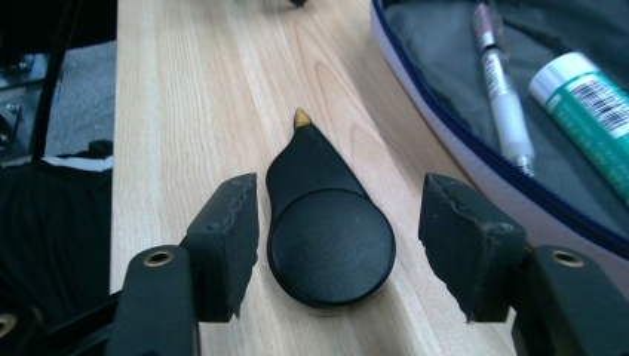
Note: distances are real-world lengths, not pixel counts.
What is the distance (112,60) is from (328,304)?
1.61 metres

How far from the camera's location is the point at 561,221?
0.11 metres

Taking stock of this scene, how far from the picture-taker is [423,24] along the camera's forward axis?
20.0 centimetres

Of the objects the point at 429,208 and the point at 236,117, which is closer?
the point at 429,208

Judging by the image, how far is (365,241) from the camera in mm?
122

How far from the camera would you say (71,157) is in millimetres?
249

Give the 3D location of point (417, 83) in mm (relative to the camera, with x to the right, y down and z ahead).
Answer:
(46, -42, 144)

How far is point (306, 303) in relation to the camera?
4.57 inches

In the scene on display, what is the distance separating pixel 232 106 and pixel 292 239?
0.10 m

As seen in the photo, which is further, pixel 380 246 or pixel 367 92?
pixel 367 92

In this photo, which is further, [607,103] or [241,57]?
[241,57]

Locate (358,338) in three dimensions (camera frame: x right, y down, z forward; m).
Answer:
(0.016, 0.060, 0.119)

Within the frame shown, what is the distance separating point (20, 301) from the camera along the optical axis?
7.93 inches

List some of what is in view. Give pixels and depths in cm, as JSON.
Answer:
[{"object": "pen", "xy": [499, 92], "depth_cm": 16.0}, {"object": "white-and-green tube", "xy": [594, 111], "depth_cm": 13.8}]

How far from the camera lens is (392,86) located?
19.1 cm

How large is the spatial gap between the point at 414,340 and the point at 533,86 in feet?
0.46

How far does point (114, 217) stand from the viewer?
0.15 m

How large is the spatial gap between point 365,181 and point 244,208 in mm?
86
